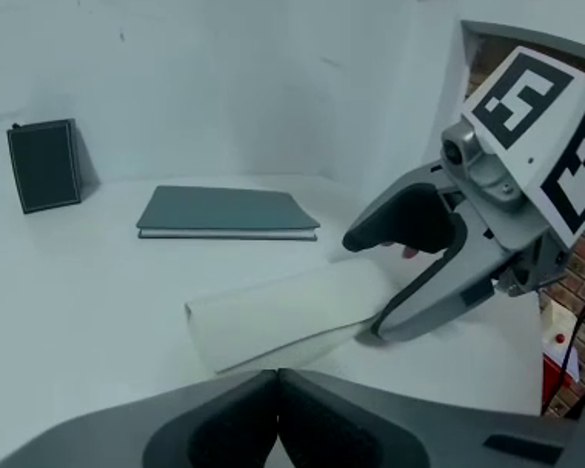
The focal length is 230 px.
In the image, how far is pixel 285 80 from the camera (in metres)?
0.490

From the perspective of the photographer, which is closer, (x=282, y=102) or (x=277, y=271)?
(x=277, y=271)

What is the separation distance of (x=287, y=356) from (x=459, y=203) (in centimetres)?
14.9

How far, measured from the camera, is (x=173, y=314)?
0.151 meters

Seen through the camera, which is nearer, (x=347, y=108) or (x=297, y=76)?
(x=297, y=76)

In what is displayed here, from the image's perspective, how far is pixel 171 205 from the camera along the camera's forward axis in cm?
28.2

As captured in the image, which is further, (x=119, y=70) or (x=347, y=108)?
(x=347, y=108)

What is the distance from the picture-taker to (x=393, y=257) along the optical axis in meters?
0.295

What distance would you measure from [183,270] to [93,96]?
359mm

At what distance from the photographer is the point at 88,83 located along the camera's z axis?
10.58 inches

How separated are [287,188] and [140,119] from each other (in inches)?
12.22

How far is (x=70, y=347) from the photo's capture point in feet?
0.335

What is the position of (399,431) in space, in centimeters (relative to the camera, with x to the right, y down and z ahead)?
(3.1, 5.4, 4.9)

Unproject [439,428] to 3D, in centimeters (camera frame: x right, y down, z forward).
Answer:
(4.2, 5.2, 4.6)

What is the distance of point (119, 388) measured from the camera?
0.094 meters

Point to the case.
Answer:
(279,314)

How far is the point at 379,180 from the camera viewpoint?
898mm

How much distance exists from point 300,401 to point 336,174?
0.703 metres
